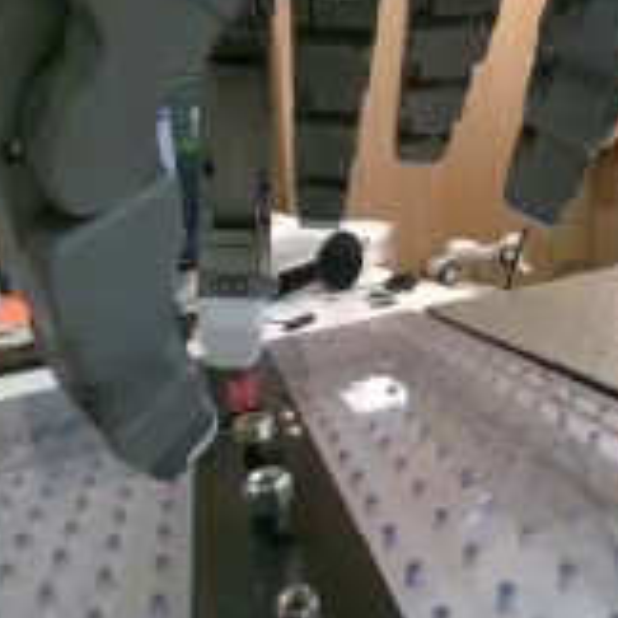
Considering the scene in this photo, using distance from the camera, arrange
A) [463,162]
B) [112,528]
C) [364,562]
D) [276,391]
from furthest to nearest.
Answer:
[463,162] > [276,391] > [112,528] > [364,562]

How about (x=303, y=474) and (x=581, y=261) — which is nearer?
(x=303, y=474)

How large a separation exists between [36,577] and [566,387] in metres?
0.31

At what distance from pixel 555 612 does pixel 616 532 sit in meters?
0.05

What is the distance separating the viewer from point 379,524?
22.9 centimetres

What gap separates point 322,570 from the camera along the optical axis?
19.3 centimetres

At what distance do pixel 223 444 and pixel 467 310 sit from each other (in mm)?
336

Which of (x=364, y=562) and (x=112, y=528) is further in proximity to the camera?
(x=112, y=528)

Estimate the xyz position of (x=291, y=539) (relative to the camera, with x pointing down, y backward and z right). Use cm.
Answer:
(7.2, -21.3, -0.7)

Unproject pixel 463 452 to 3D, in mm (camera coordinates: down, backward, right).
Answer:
(58, -278, 83)

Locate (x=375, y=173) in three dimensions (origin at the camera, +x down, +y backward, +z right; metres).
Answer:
(-0.539, -2.808, 0.354)

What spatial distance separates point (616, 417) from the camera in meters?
0.28

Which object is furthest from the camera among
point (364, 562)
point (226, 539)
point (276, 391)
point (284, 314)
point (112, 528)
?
point (284, 314)

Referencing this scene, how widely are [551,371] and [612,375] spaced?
0.04 meters

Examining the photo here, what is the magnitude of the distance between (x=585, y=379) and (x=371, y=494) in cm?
18.6

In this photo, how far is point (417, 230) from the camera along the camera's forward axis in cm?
289.6

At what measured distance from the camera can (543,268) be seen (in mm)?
3146

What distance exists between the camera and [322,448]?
30.9cm

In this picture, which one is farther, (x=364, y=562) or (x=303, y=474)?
(x=303, y=474)

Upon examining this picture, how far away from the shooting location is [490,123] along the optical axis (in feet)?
9.82

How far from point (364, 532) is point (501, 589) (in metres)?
0.06

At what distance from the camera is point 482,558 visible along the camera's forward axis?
0.20 metres

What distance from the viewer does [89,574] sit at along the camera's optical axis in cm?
22.9
